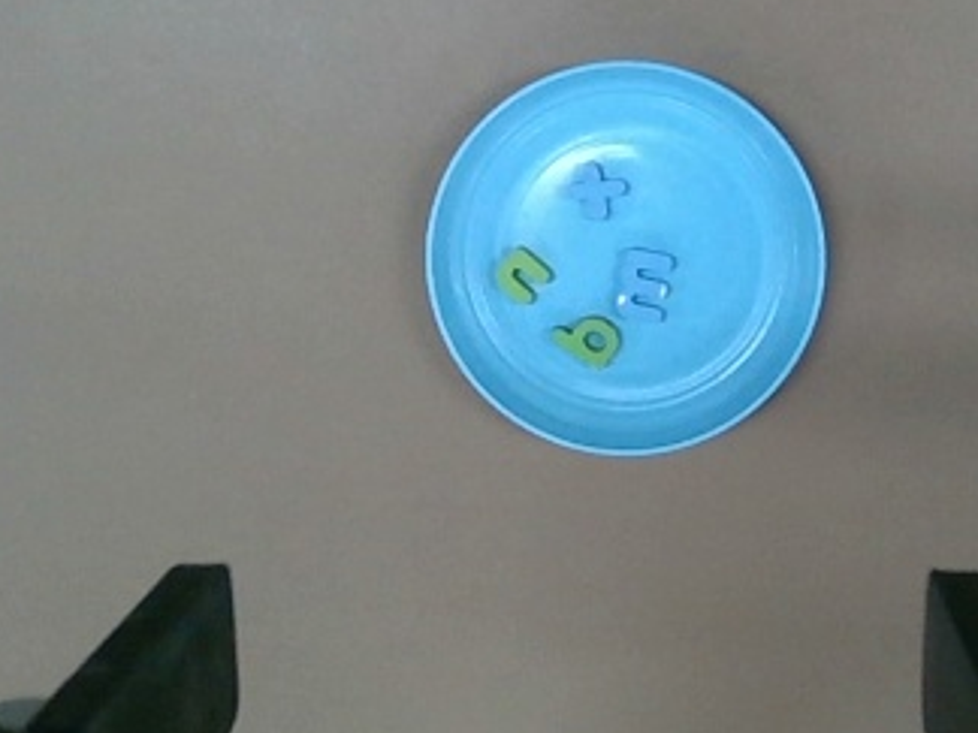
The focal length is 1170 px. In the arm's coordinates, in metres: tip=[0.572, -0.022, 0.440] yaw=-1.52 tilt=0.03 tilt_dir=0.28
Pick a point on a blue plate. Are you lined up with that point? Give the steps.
Blue plate: pixel (626, 224)
Where the gripper would land: (639, 260)
Gap right in the picture ≈ -0.007 m
Gap up in the picture ≈ 0.018 m
Picture right, in the arm's axes = (cos(yaw), sin(yaw)) = (cos(-1.52), sin(-1.52)) = (0.051, -0.999)
Picture up, in the arm's axes = (-sin(yaw), cos(yaw)) = (0.999, 0.051)
Move = gap right × picture right + gap up × picture up = -0.007 × (0.051, -0.999) + 0.018 × (0.999, 0.051) = (0.018, 0.008) m
Target = tip + move = (0.572, -0.022) + (0.018, 0.008) = (0.590, -0.014) m
Length of the move = √(0.018² + 0.008²) = 0.01970 m
Lined up (within 0.02 m)? 0.01970 < 0.02, so yes
